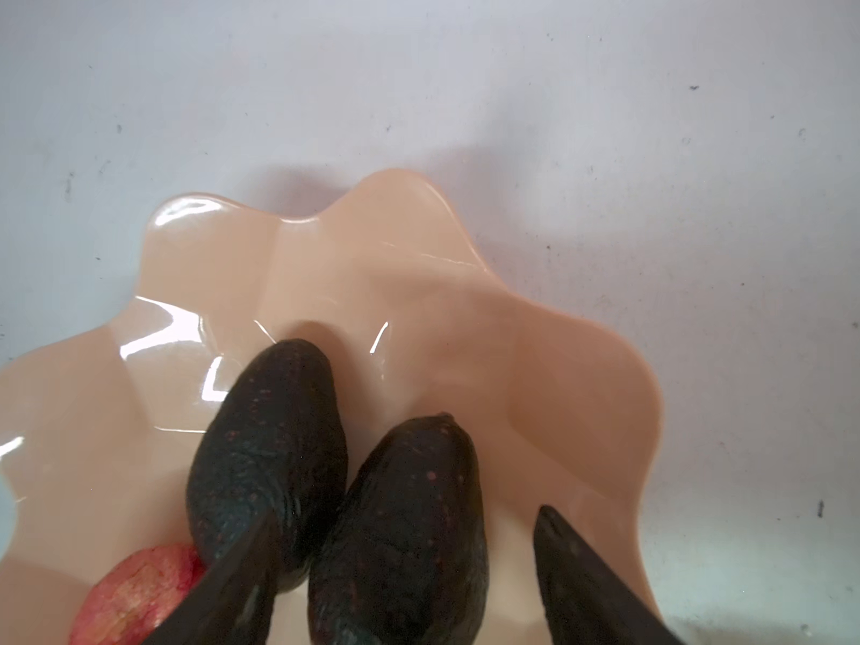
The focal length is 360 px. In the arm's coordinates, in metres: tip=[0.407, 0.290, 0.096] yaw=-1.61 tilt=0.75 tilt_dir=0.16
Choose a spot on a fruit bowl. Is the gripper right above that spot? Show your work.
Fruit bowl: pixel (369, 278)
Where the gripper would land: (413, 505)
Error right in the image ≈ -0.021 m
Error up in the image ≈ 0.082 m
Image right, in the arm's axes = (cos(yaw), sin(yaw)) = (cos(-1.61), sin(-1.61)) = (-0.039, -0.999)
Image up, in the arm's axes = (-sin(yaw), cos(yaw)) = (0.999, -0.039)
Move = error right × image right + error up × image up = -0.021 × (-0.039, -0.999) + 0.082 × (0.999, -0.039) = (0.083, 0.018) m
Target = tip + move = (0.407, 0.290) + (0.083, 0.018) = (0.490, 0.308) m
Length of the move = √(0.083² + 0.018²) = 0.085 m
Lined up (within 0.02 m)? 0.085 ≥ 0.02, so no
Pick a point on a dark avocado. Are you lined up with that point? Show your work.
Dark avocado: pixel (401, 565)
Where the gripper would land: (413, 505)
Error right in the image ≈ -0.003 m
Error up in the image ≈ -0.015 m
Image right, in the arm's axes = (cos(yaw), sin(yaw)) = (cos(-1.61), sin(-1.61)) = (-0.039, -0.999)
Image up, in the arm's axes = (-sin(yaw), cos(yaw)) = (0.999, -0.039)
Move = error right × image right + error up × image up = -0.003 × (-0.039, -0.999) + (-0.015) × (0.999, -0.039) = (-0.015, 0.004) m
Target = tip + move = (0.407, 0.290) + (-0.015, 0.004) = (0.392, 0.294) m
Length of the move = √((-0.015)² + 0.004²) = 0.016 m
Lined up (within 0.02 m)? 0.016 < 0.02, so yes
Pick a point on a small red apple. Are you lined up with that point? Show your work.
Small red apple: pixel (140, 592)
Where the gripper would land: (413, 505)
Error right in the image ≈ -0.100 m
Error up in the image ≈ -0.030 m
Image right, in the arm's axes = (cos(yaw), sin(yaw)) = (cos(-1.61), sin(-1.61)) = (-0.039, -0.999)
Image up, in the arm's axes = (-sin(yaw), cos(yaw)) = (0.999, -0.039)
Move = error right × image right + error up × image up = -0.100 × (-0.039, -0.999) + (-0.030) × (0.999, -0.039) = (-0.026, 0.101) m
Target = tip + move = (0.407, 0.290) + (-0.026, 0.101) = (0.381, 0.391) m
Length of the move = √((-0.026)² + 0.101²) = 0.104 m
Lined up (within 0.02 m)? 0.104 ≥ 0.02, so no
